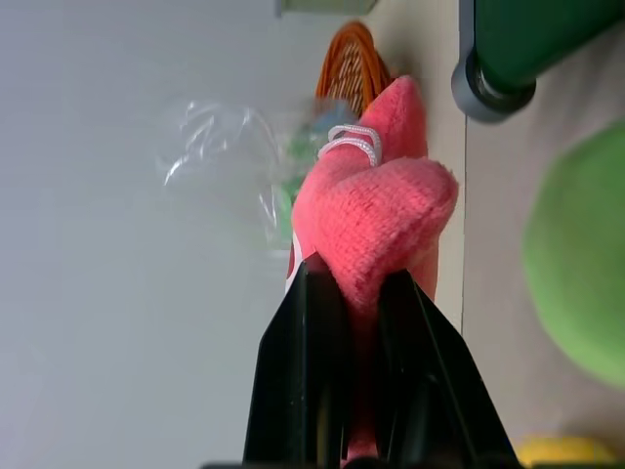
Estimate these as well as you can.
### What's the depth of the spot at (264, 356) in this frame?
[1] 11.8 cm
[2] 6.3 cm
2

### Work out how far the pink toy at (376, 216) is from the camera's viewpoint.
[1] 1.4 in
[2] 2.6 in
2

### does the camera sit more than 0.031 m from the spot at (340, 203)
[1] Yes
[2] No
1

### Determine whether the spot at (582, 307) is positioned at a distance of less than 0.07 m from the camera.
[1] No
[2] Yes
1

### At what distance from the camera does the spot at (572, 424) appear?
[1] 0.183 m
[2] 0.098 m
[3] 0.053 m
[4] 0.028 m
1

